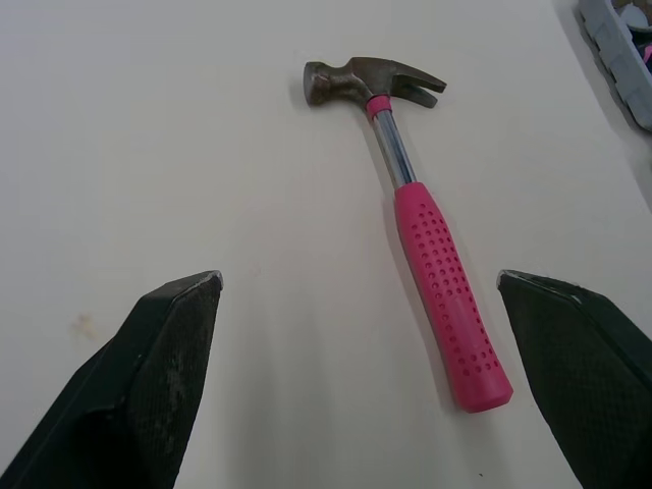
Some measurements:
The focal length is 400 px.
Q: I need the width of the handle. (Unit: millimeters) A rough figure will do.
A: Approximately 21 millimetres.
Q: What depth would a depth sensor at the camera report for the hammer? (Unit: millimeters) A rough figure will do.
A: Approximately 207 millimetres.
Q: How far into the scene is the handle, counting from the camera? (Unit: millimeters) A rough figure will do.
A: Approximately 160 millimetres.
